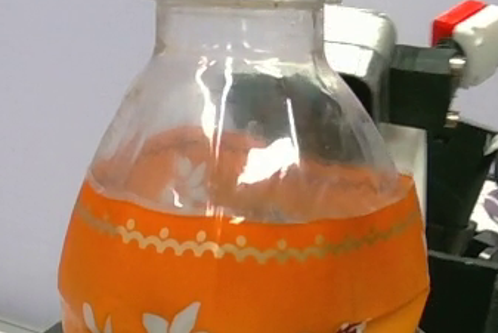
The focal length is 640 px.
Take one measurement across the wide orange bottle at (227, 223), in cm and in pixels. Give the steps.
Actual size ≈ 5.7 cm
Endpoints: (70, 223), (421, 223)
Size in pixels = 421 − 70 = 351 px
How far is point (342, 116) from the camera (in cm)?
10.2
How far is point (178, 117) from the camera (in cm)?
9.7
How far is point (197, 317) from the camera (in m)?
0.087
